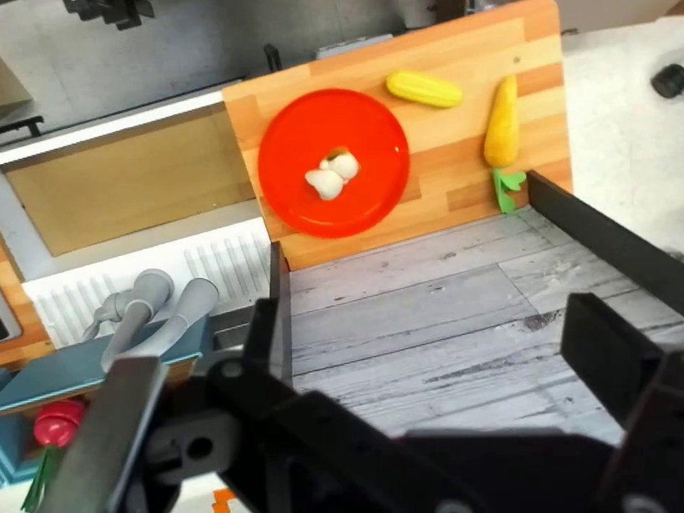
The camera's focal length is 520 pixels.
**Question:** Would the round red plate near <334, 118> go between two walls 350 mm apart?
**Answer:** yes

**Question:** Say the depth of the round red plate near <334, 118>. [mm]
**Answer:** The round red plate near <334, 118> sits about 588 mm away.

